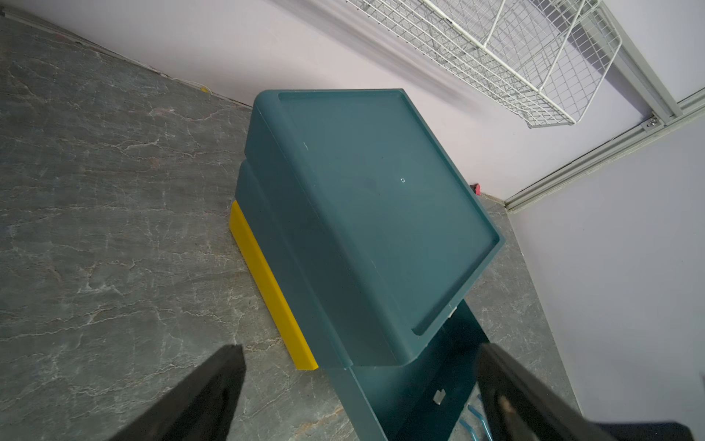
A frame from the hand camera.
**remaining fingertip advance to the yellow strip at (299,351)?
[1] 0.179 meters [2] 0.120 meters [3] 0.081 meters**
2

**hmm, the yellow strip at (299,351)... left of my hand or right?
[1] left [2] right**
1

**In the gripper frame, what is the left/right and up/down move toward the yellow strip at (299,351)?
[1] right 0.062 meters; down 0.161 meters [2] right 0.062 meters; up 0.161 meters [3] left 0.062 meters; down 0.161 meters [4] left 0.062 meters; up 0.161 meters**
3

